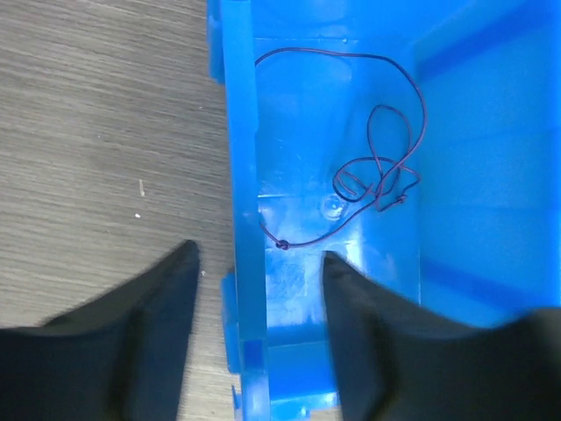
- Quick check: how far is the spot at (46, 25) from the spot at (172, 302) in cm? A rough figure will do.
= 21
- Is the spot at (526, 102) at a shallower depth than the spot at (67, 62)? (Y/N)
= Y
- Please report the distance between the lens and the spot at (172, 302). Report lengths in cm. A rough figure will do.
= 10
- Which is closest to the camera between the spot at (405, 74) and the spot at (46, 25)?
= spot at (46, 25)
